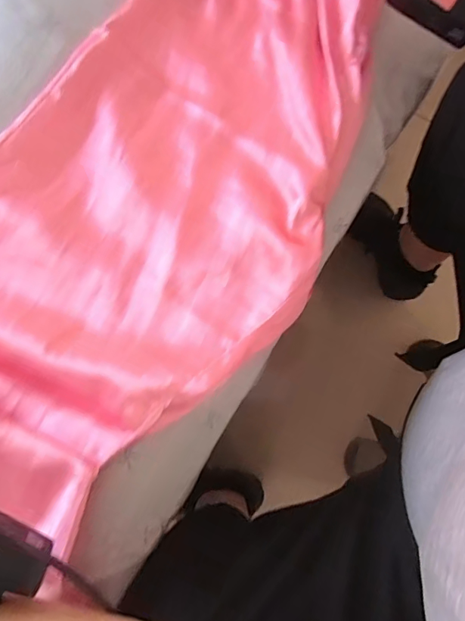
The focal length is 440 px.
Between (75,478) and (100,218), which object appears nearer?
(75,478)

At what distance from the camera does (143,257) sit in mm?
357

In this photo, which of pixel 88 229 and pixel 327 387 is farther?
pixel 327 387

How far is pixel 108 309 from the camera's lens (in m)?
0.350

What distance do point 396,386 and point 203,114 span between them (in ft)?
1.836

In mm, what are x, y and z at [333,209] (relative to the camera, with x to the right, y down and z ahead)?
(90, -92, 383)

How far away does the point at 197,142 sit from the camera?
36.5 cm

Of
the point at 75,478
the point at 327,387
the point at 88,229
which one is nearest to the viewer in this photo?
the point at 75,478

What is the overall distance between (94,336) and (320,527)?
0.829 ft

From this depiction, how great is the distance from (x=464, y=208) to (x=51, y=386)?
1.488 feet

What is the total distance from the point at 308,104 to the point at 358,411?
55.3 centimetres

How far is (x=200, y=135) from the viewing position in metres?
0.365

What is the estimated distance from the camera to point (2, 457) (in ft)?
1.098

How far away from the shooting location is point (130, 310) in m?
0.350

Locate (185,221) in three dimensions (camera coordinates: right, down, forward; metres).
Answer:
(-0.038, -0.075, 0.358)

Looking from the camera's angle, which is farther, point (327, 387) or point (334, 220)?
point (327, 387)

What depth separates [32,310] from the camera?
351mm

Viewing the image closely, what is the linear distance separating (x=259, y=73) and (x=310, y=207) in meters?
0.135

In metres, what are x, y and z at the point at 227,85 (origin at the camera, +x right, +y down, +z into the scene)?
(-0.004, -0.201, 0.371)

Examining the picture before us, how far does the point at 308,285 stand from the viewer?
34.6cm

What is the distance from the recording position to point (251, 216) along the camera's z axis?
35.3 centimetres

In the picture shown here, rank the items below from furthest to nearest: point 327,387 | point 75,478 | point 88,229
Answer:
1. point 327,387
2. point 88,229
3. point 75,478

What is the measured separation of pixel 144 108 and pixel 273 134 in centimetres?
11.3
